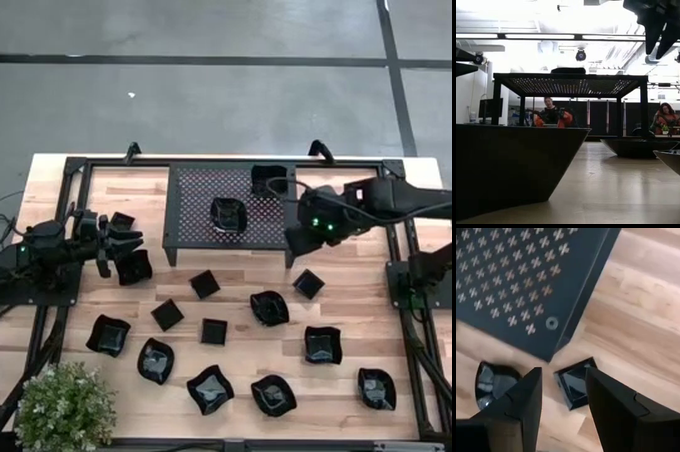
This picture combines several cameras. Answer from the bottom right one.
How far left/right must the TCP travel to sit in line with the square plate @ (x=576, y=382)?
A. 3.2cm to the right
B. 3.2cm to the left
A

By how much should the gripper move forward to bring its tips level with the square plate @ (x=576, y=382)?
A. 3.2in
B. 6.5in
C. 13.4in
B

